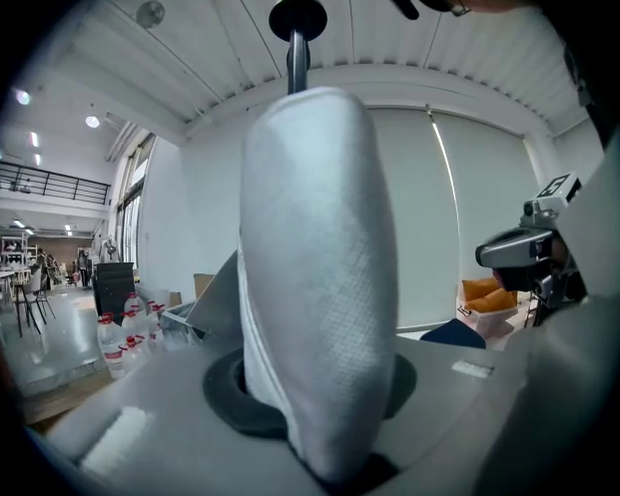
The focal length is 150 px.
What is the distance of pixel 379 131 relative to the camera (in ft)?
3.667

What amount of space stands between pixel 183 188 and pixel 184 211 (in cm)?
30.2

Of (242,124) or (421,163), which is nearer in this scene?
(421,163)

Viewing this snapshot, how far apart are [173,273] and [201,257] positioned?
1.902ft

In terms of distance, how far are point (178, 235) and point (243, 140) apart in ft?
4.082

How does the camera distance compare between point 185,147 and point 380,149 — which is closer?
point 380,149

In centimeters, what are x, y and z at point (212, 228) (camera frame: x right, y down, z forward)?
(-92.1, -19.0, 126.9)

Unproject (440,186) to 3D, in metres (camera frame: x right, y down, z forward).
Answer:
(1.135, -0.541, 1.011)

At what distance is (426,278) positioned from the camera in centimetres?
103.0

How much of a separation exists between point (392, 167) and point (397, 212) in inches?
15.80

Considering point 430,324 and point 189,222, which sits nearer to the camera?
point 430,324

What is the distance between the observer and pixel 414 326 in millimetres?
1037

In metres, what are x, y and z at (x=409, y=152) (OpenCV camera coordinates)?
(0.889, -0.859, 1.065)

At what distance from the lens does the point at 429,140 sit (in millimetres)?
1018

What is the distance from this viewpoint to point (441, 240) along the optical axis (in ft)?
3.311

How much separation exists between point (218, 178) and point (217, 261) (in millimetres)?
822

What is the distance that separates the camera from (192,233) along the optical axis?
132.6cm

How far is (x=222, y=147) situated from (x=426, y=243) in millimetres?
2148

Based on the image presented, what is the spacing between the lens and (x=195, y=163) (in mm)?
1361

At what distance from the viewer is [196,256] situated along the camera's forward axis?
4.288ft

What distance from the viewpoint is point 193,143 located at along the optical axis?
1390 mm
